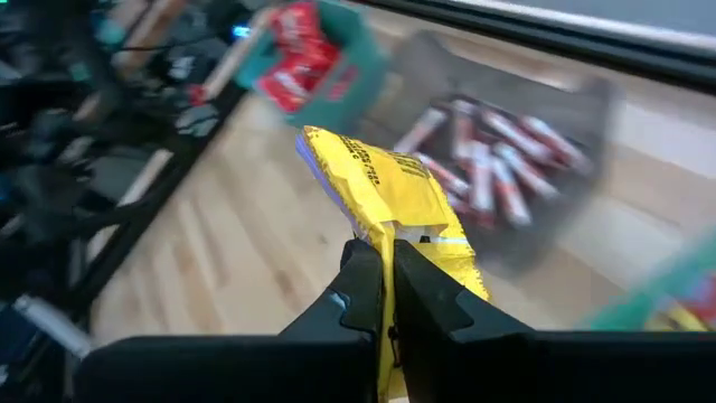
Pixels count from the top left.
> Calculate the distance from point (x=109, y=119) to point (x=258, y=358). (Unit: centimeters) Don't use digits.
Sixty-five centimetres
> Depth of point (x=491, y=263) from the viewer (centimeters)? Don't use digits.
Twenty-eight centimetres
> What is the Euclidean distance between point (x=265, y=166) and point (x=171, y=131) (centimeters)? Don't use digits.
Twenty-one centimetres
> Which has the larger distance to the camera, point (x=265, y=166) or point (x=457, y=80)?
Point (x=265, y=166)
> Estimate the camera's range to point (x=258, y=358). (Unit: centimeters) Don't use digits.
Three centimetres
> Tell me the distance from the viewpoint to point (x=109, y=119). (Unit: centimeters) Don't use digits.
Fifty-five centimetres
